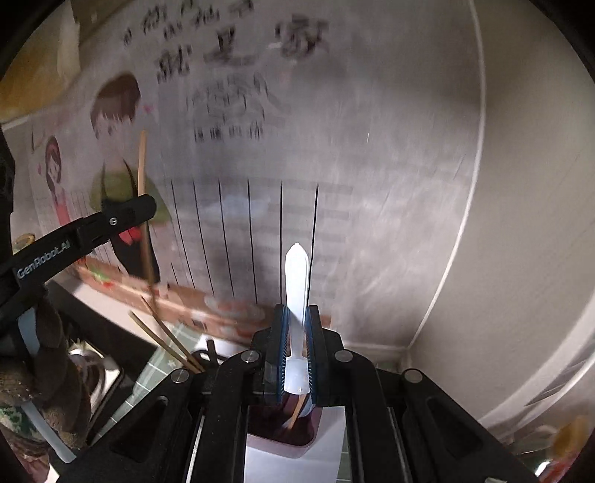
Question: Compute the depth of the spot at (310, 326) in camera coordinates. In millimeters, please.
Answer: Depth: 101 millimeters.

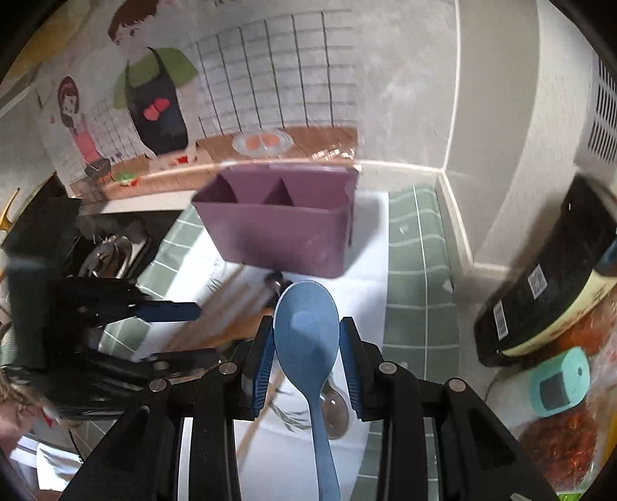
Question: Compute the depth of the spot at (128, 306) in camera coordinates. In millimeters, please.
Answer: Depth: 148 millimeters.

